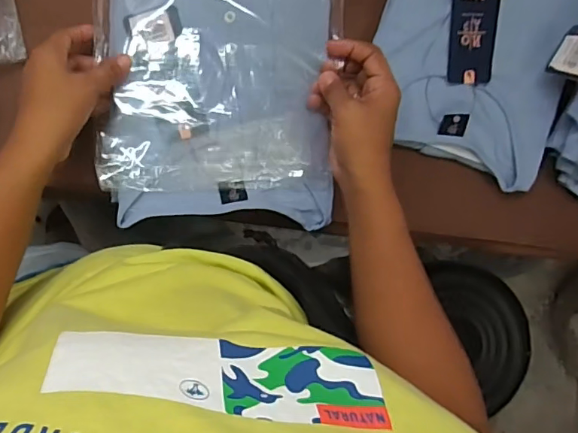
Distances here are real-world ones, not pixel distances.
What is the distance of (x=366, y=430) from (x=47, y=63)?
12.97 inches

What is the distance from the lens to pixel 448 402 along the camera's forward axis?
39.0cm

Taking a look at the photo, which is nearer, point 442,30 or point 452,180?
point 442,30

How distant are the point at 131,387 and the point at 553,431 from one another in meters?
1.898

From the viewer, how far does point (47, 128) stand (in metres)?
0.326

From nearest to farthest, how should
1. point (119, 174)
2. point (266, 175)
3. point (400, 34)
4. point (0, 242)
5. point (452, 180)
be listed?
point (0, 242), point (119, 174), point (266, 175), point (400, 34), point (452, 180)

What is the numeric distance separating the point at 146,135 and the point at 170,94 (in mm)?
44

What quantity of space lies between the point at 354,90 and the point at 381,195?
117 millimetres

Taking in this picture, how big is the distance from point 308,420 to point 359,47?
13.38 inches

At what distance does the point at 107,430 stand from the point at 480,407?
0.317m

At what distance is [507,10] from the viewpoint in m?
0.548

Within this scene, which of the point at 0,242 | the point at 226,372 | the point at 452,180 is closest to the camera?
the point at 226,372

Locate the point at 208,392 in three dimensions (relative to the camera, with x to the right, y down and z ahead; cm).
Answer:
(-3.5, 7.6, 19.9)

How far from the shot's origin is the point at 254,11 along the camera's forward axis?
0.450 metres

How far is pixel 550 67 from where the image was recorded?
1.801 ft

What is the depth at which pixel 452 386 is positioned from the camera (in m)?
0.395

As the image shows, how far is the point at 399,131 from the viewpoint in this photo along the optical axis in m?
0.535

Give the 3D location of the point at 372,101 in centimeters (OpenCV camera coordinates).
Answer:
(6.7, -9.9, 44.0)

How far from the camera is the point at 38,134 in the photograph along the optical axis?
1.054ft

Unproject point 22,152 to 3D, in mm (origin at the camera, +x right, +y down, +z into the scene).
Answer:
(-192, -47, 313)

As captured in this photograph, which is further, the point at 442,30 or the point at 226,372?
the point at 442,30

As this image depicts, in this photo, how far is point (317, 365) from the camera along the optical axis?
23.7cm

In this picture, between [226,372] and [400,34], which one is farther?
[400,34]
